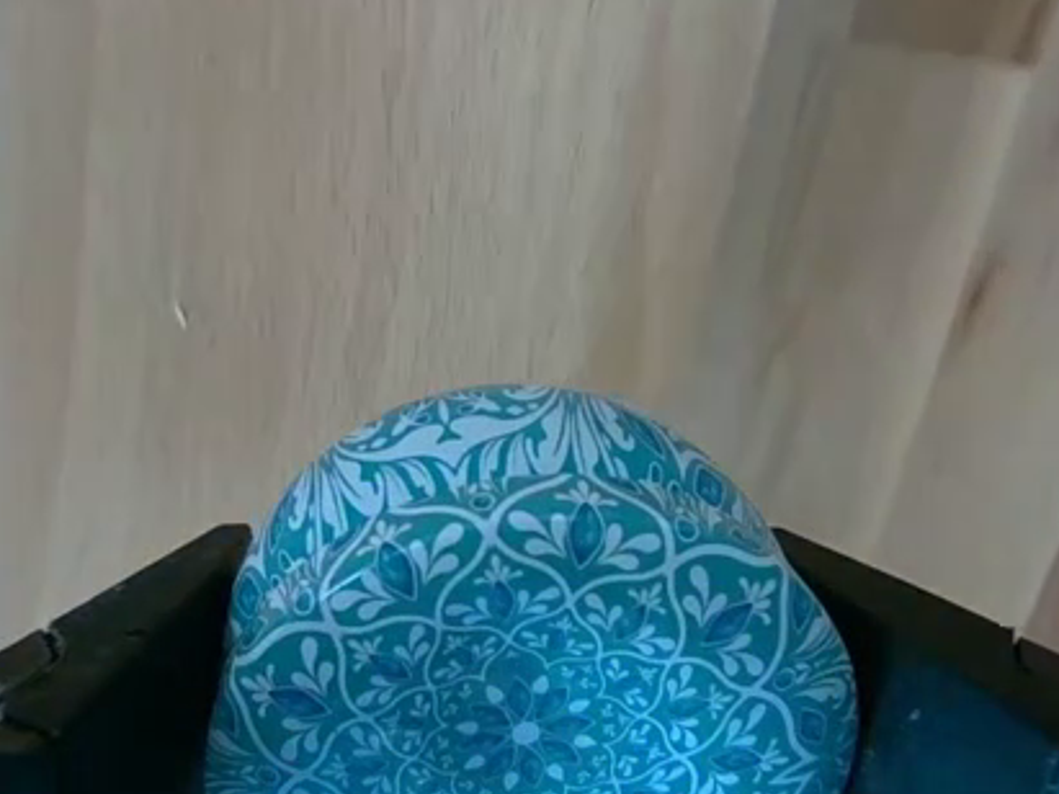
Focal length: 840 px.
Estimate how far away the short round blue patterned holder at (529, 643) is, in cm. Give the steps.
Physical span ~ 5.8 cm
Edge pixels: (228, 640), (841, 640)
Apparent span = 841 - 228 = 613 px
Depth = focal length * physical span / apparent span = 840 * 5.8 / 613 = 7.9 cm
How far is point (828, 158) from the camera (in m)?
0.153
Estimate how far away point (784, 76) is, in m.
0.148
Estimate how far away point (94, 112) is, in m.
0.141
